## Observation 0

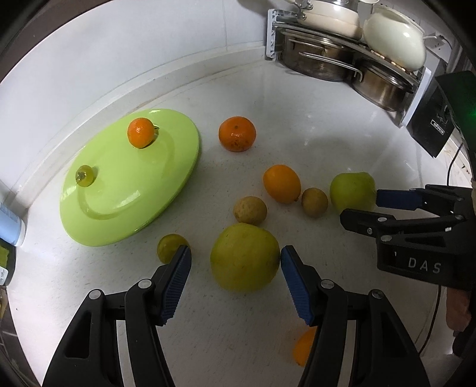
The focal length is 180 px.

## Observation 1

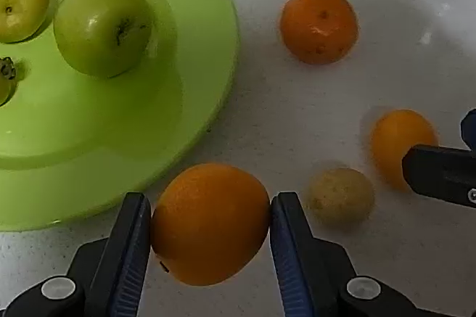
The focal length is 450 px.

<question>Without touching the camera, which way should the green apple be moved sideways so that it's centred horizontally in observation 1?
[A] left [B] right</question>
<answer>B</answer>
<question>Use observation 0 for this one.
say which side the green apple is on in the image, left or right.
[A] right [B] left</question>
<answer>A</answer>
